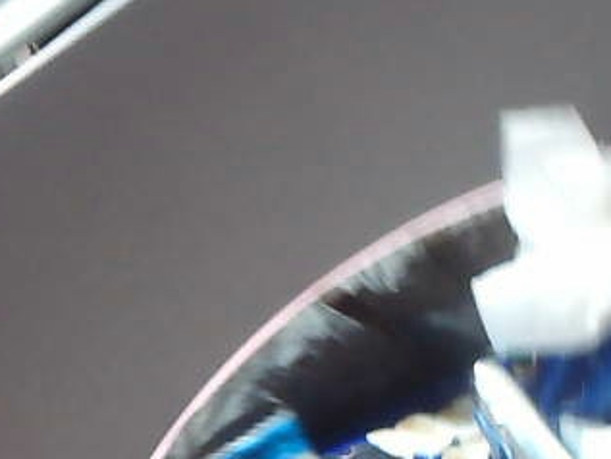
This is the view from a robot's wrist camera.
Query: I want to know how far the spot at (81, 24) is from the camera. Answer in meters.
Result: 0.448 m
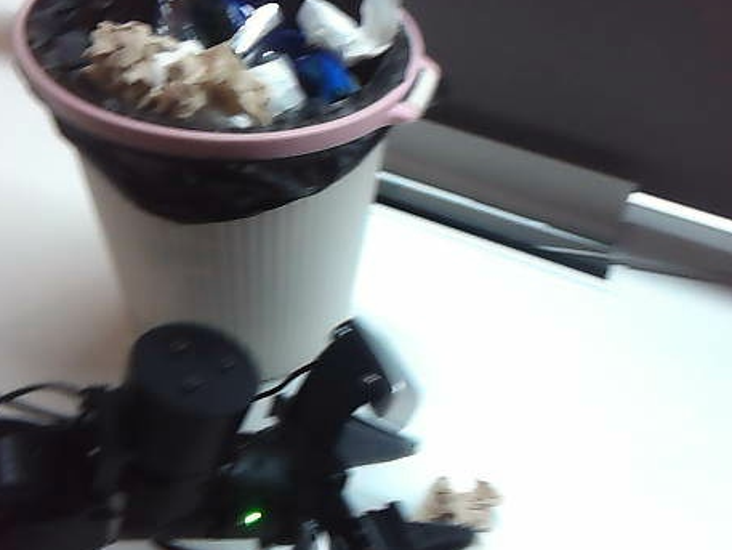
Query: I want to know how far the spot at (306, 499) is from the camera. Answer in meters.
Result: 0.399 m
